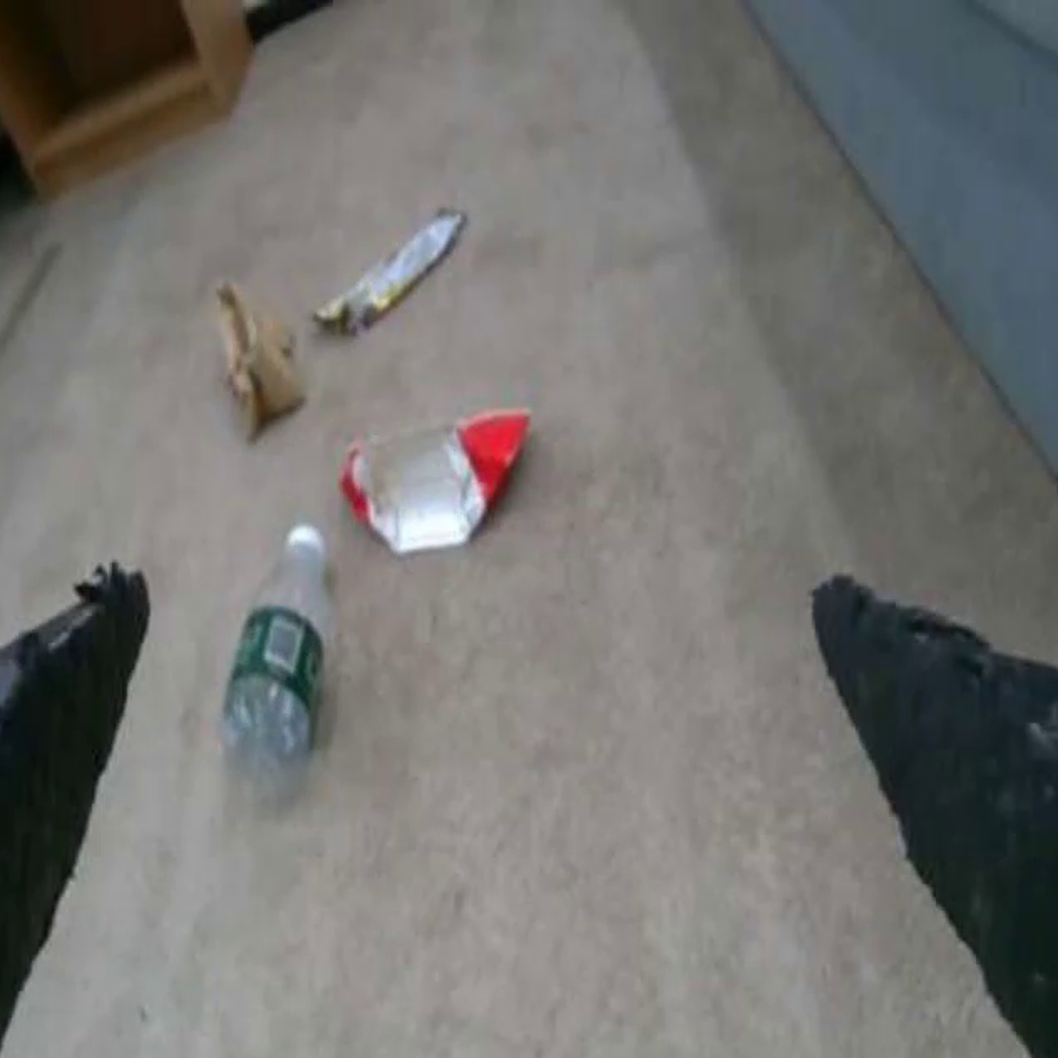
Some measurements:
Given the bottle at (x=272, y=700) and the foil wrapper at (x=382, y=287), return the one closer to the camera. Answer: bottle
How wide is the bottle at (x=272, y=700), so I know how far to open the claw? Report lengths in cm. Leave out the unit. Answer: 5.7
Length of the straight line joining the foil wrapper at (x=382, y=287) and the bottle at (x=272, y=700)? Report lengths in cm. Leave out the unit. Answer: 47.1
